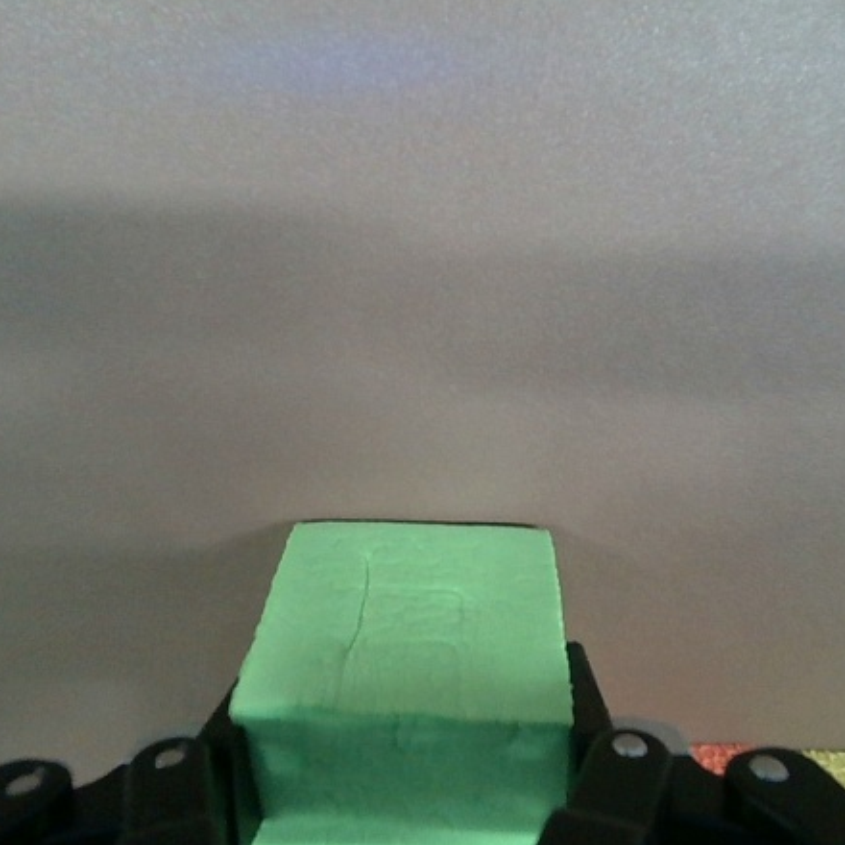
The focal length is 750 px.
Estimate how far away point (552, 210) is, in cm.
15.8
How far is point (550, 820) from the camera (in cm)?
9.0
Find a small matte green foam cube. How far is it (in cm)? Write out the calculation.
Position in the image: (402, 701)
Opposite edges: (237, 689), (569, 689)
Span in pixels = 569 - 237 = 332 px
Real span: about 5.5 cm
Distance from the camera = focal length * real span / span in pixels = 750 * 5.5 / 332 = 12.4 cm
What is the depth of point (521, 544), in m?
0.167
